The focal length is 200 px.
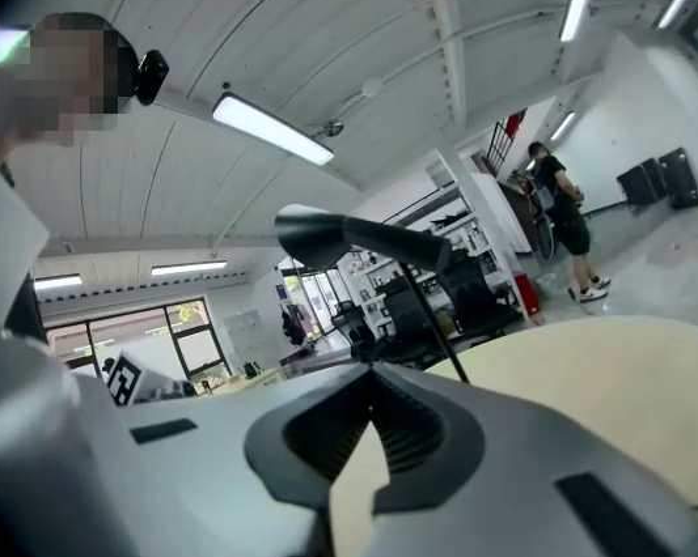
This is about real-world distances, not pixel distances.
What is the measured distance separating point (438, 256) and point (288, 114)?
2069mm

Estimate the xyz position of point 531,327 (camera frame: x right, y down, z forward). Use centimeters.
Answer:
(192.5, 56.0, 156.8)

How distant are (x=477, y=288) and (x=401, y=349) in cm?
101.8

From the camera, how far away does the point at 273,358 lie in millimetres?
4374

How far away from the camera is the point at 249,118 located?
104.8 cm

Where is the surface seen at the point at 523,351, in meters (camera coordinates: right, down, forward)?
(0.549, 0.244, 0.471)

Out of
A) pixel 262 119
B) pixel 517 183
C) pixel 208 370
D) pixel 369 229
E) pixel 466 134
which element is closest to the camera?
pixel 369 229

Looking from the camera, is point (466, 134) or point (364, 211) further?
point (364, 211)

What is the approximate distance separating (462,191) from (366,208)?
597.0 cm

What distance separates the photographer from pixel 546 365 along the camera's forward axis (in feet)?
1.14

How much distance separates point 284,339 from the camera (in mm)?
5163

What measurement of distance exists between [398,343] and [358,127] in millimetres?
2525

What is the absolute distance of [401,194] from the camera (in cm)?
755.1

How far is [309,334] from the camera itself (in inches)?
206.62

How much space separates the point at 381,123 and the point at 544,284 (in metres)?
2.93

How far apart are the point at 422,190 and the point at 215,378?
9.15 meters

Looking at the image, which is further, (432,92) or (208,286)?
(208,286)

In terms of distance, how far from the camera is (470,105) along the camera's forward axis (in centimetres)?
188.6

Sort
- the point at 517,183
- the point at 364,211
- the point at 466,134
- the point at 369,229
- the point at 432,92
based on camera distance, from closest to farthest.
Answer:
1. the point at 369,229
2. the point at 432,92
3. the point at 466,134
4. the point at 517,183
5. the point at 364,211

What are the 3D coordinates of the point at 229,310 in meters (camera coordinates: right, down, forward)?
(-2.864, 0.779, 4.429)

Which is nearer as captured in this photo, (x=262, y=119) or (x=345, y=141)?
(x=262, y=119)

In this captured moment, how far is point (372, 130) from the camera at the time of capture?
202.2 centimetres

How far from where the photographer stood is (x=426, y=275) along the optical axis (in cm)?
238.2
